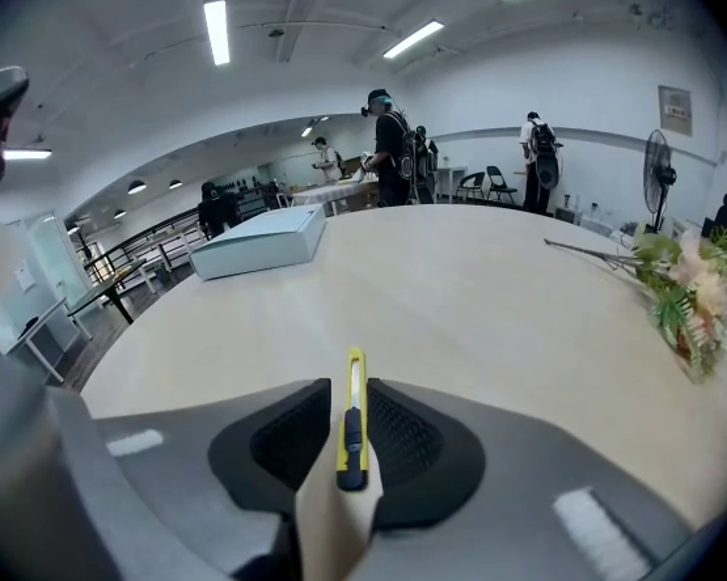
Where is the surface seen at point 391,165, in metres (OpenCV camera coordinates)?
(0.231, -0.993, 1.404)

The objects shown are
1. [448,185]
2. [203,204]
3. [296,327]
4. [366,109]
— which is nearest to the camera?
[296,327]

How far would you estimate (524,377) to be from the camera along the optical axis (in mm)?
116

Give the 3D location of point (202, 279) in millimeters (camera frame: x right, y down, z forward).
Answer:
(-327, -20, 329)

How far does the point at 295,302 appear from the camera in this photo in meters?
0.233

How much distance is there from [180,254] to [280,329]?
4.599 m

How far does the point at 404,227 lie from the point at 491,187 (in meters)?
3.861

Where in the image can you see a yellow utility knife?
(349, 420)

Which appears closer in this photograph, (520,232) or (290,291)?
(290,291)

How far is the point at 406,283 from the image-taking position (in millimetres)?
241

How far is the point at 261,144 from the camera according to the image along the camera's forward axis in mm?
4384

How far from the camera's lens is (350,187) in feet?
5.356

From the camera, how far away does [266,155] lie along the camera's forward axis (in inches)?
179.89

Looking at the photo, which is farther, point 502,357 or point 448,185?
point 448,185

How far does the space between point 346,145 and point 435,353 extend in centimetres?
712.6

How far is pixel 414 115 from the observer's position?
379.2cm

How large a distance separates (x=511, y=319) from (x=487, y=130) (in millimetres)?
4669

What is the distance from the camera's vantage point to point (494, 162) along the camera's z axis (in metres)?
3.097
